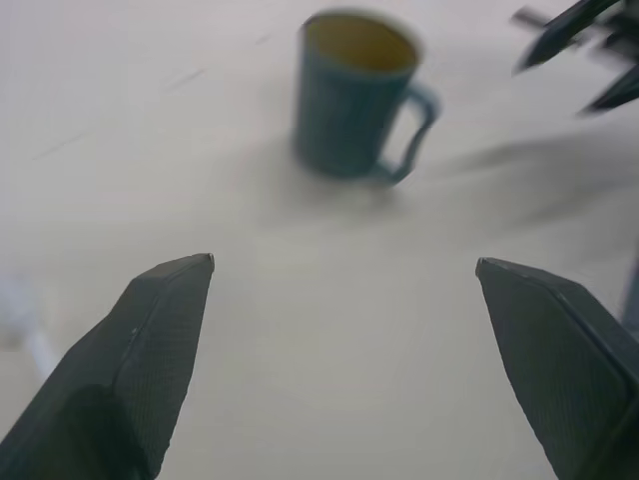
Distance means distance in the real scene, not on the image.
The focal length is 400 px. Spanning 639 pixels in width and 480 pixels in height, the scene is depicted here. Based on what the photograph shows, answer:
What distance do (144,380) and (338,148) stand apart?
226 millimetres

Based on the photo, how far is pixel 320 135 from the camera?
10.49 inches

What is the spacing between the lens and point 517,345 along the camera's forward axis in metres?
0.082

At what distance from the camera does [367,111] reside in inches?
9.63

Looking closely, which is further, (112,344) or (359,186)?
(359,186)

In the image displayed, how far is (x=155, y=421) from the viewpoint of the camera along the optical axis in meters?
0.066

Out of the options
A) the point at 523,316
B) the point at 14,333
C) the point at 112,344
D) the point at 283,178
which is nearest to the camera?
the point at 112,344

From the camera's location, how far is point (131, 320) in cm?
6.5

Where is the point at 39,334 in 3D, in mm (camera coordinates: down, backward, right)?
(47, -196, -142)

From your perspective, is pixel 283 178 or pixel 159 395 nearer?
pixel 159 395

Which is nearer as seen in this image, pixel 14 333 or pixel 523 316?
pixel 523 316

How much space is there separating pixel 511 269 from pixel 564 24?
28.4 centimetres

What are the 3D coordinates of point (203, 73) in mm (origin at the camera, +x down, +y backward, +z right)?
(-140, -326, -98)

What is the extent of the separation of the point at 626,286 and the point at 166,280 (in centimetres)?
31.2

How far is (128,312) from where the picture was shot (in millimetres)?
67

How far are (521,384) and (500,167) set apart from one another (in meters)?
0.267

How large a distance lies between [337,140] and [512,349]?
204 millimetres

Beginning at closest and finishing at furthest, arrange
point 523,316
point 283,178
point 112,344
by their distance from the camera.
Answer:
point 112,344 < point 523,316 < point 283,178

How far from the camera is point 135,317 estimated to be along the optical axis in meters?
0.065

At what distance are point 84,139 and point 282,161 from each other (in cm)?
14.1

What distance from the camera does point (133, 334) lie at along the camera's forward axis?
0.204 ft

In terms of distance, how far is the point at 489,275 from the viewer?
97mm

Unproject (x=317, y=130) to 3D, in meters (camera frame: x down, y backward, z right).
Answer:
(-0.075, -0.266, -0.002)
